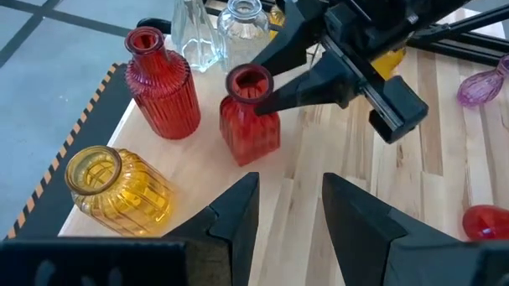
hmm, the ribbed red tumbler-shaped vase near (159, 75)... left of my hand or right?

left

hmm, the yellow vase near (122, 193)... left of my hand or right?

left

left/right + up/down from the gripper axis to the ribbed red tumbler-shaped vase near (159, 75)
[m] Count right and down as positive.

[-0.105, -0.027]

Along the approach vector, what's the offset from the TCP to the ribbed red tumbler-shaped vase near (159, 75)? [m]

0.140

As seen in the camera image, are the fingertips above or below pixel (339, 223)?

Above.

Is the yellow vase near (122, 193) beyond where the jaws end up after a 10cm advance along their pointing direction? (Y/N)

N.

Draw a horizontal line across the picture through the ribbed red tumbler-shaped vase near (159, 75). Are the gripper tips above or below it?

Below.

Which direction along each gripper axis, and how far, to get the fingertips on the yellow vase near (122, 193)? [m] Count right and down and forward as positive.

[-0.118, 0.050, 0.074]

